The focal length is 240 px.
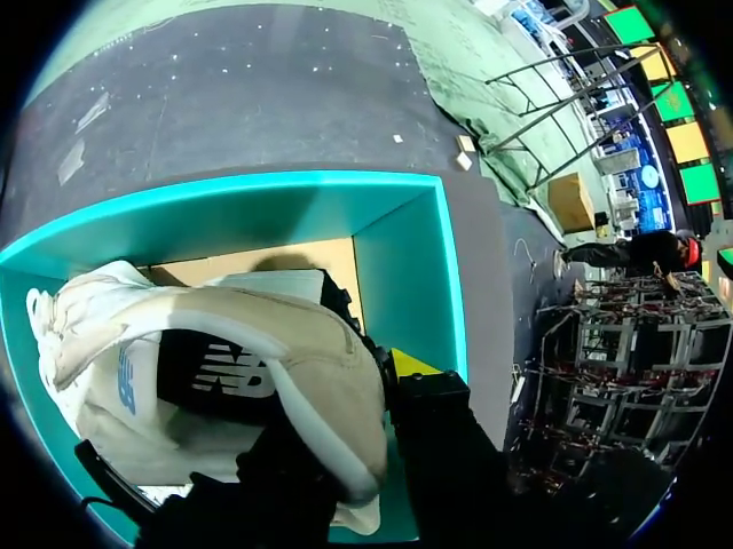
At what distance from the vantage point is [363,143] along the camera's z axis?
3.772 feet

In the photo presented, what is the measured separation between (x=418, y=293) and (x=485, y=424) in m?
0.37

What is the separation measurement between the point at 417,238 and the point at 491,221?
270 millimetres

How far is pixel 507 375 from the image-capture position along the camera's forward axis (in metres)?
0.36

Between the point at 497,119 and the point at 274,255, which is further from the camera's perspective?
the point at 497,119

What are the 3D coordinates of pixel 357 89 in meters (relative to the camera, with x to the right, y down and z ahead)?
(-0.083, -1.022, 1.164)

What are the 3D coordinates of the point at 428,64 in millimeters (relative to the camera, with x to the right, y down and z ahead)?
(462, -1616, 1442)

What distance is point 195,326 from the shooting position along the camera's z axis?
6.6 cm

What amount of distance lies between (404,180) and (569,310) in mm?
2020

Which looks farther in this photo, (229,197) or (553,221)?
(553,221)

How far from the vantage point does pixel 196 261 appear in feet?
0.59

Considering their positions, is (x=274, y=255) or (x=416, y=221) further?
(x=274, y=255)

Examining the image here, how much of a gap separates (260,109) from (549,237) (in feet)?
8.31

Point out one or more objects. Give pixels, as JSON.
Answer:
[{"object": "shoe", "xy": [230, 344]}]

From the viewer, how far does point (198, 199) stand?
0.263 ft

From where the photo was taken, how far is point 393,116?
1240 millimetres

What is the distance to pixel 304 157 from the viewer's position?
1.02 metres

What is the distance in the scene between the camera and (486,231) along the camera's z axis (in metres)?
0.35
